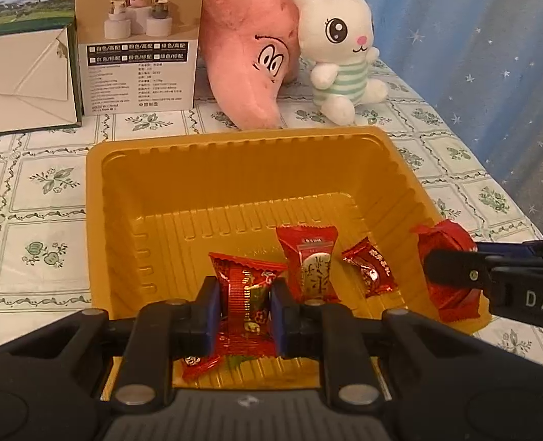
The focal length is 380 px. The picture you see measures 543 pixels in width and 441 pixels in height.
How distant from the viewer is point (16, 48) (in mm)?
284

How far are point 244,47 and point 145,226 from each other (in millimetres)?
233

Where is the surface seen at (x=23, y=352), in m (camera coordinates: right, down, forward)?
(-0.055, 0.031, 0.070)

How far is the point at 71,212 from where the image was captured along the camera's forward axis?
30.7 centimetres

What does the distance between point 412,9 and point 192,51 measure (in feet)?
1.68

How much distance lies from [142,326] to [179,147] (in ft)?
0.73

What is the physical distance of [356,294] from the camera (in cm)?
31.6

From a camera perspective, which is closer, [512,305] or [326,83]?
[512,305]

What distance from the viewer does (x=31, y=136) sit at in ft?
1.17

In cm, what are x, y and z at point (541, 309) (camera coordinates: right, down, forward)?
(10.2, 3.5, 11.5)

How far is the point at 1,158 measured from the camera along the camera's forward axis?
325 mm

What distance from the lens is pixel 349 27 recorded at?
394 millimetres

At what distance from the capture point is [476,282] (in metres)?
0.16

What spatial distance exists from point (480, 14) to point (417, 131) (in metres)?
0.40

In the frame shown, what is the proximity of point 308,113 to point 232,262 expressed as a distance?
0.36m

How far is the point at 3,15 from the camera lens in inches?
11.33

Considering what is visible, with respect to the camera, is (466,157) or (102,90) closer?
(102,90)

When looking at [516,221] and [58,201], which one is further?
[516,221]

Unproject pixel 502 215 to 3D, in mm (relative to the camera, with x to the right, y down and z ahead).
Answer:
(299, -1, 427)

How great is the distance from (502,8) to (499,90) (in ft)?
0.64

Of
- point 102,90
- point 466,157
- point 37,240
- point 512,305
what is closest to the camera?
point 512,305

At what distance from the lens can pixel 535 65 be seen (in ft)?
2.36

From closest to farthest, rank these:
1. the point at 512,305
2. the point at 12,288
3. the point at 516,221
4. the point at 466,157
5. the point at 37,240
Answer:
1. the point at 512,305
2. the point at 12,288
3. the point at 37,240
4. the point at 516,221
5. the point at 466,157
